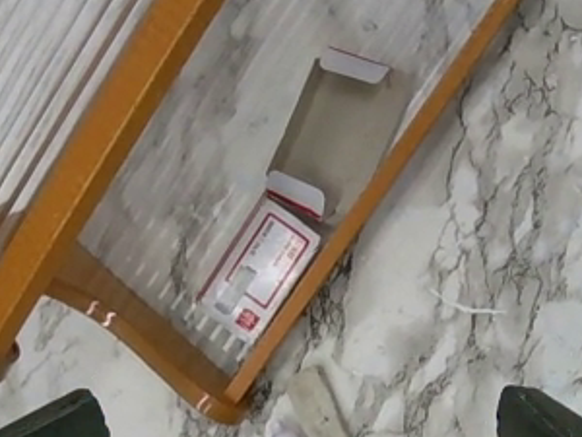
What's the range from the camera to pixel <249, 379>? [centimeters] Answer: Close to 38 cm.
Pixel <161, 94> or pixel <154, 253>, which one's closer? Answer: Pixel <161, 94> is closer.
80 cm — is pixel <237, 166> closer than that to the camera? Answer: yes
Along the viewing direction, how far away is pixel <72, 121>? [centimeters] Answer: It's about 28 cm away.
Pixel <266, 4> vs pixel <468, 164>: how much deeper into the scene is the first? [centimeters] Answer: 6 cm.
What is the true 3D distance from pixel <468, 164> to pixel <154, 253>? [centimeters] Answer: Estimated: 19 cm.
